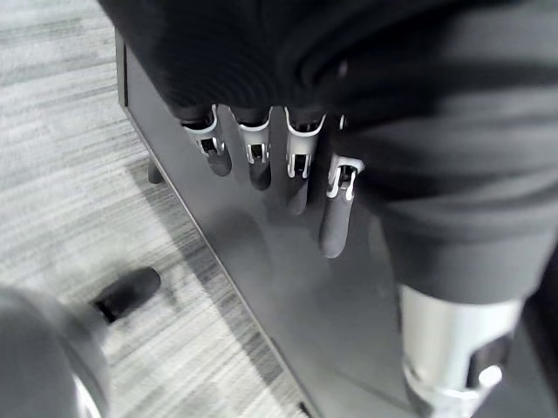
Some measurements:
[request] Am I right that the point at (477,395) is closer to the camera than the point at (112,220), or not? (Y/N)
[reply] Y
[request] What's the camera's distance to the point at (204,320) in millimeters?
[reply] Somewhere near 588 mm.
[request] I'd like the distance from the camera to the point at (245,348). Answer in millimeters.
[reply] The depth is 622 mm.
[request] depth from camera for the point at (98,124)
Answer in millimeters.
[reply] Looks like 548 mm.
